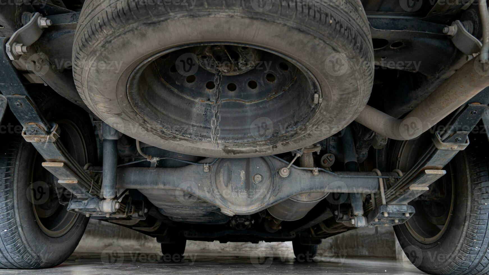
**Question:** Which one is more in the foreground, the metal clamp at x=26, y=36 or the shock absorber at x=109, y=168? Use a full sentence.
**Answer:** In the depth comparison of the metal clamp at x=26, y=36 and the shock absorber at x=109, y=168, the closer one is the metal clamp.

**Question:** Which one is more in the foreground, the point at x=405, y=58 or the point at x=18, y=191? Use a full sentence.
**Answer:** In the depth comparison of the point at x=405, y=58 and the point at x=18, y=191, the closer one is the point at x=405, y=58.

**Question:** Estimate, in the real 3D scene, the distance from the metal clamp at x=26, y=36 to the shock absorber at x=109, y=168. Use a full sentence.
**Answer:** Taking depth into account, the metal clamp at x=26, y=36 and the shock absorber at x=109, y=168 are 0.48 metres apart.

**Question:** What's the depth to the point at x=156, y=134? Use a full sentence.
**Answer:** The scene depth at the point at x=156, y=134 is 1.26 metres.

